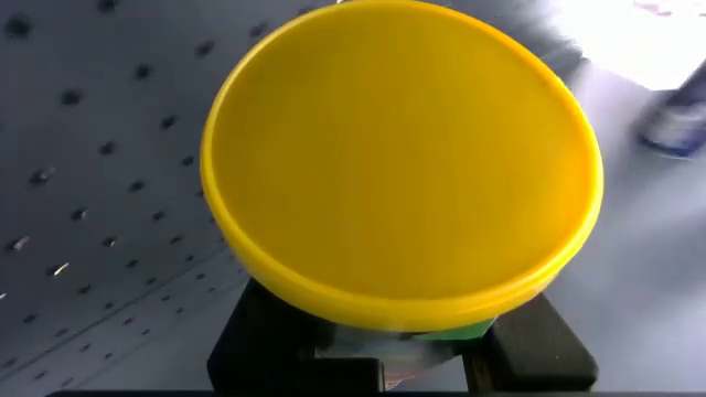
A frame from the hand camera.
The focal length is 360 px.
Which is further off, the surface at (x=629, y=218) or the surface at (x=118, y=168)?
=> The surface at (x=629, y=218)
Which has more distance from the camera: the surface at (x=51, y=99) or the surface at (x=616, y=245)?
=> The surface at (x=616, y=245)
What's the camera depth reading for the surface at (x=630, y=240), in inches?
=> Approximately 12.2 in
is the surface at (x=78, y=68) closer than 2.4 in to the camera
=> No
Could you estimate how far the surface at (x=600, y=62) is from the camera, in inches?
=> Approximately 18.7 in
